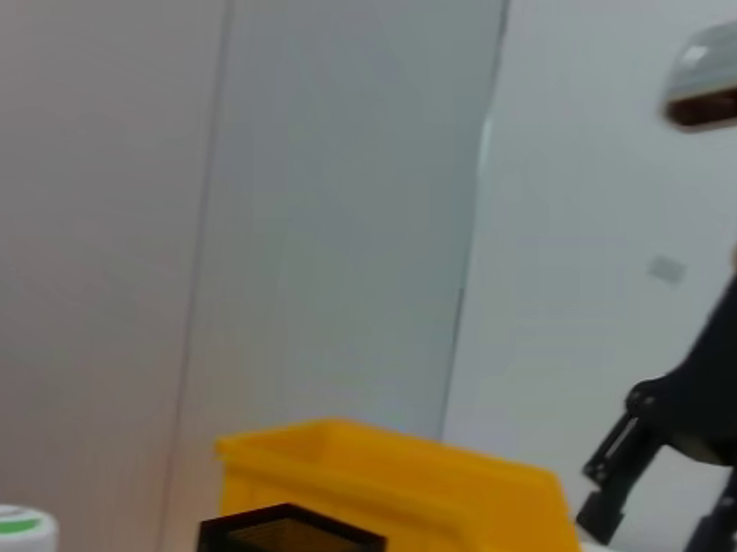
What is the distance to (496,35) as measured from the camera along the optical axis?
1040 mm

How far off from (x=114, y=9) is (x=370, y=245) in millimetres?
340

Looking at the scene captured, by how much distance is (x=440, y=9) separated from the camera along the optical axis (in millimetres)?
937

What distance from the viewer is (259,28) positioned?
72.8 centimetres

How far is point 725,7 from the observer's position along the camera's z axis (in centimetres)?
95.2

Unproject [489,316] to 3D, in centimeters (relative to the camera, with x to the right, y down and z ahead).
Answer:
(12.2, 4.1, 105.5)

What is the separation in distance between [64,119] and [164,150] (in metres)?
0.081

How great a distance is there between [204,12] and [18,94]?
154mm

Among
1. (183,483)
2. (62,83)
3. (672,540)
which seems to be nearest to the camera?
(62,83)

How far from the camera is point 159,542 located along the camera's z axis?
72.2cm

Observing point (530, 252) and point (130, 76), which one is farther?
point (530, 252)

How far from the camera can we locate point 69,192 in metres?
0.609

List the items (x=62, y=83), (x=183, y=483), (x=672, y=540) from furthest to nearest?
(x=672, y=540) > (x=183, y=483) > (x=62, y=83)

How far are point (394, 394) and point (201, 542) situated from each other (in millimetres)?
469

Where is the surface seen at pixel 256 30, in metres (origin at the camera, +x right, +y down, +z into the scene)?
(-0.076, -0.166, 0.725)

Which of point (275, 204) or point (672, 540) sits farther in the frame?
point (672, 540)

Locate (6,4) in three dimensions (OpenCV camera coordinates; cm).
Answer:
(-18.5, -13.9, 55.5)

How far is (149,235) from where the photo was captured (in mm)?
669

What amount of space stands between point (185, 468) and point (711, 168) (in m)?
0.544

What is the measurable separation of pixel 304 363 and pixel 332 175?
15.1cm

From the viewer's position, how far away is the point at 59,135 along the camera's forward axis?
59.7 centimetres

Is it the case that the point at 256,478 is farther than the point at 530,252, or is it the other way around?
the point at 530,252

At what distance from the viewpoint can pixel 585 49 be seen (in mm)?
1012
